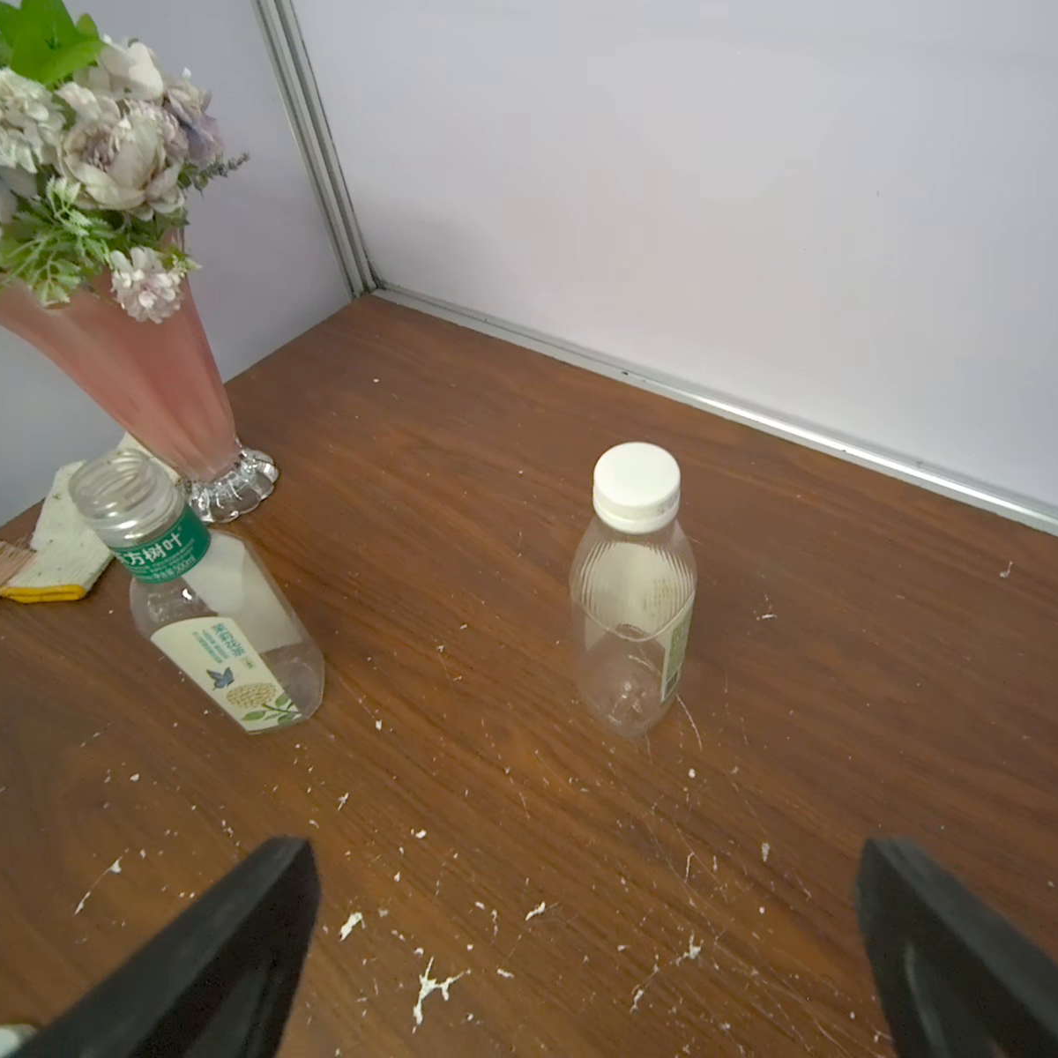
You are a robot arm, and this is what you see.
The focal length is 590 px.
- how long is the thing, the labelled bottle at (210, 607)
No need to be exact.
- approximately 20 cm
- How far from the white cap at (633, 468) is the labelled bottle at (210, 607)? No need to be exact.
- approximately 25 cm
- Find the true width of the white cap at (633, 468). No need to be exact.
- approximately 4 cm
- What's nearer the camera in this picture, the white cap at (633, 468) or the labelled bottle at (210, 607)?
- the white cap
